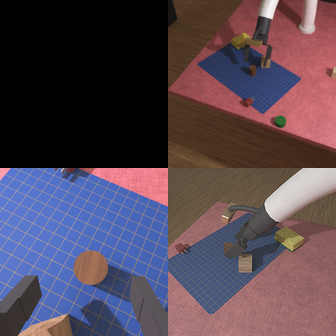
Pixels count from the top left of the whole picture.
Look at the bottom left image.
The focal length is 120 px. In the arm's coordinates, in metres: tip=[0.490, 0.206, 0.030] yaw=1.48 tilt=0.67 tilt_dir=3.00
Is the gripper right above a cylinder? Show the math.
Cylinder: pixel (90, 267)
Going straight down, the gripper lands at: (87, 285)
Gap right in the picture ≈ 0.005 m
Gap up in the picture ≈ 0.016 m
Picture right, in the arm's axes = (cos(yaw), sin(yaw)) = (cos(1.48), sin(1.48)) = (0.091, 0.996)
Picture up, in the arm's axes = (-sin(yaw), cos(yaw)) = (-0.996, 0.091)
Move = gap right × picture right + gap up × picture up = 0.005 × (0.091, 0.996) + 0.016 × (-0.996, 0.091) = (-0.015, 0.006) m
Goal = tip + move = (0.490, 0.206) + (-0.015, 0.006) = (0.475, 0.212) m
Length of the move = √((-0.015)² + 0.006²) = 0.016 m
Lined up (within 0.02 m)? 0.016 < 0.02, so yes
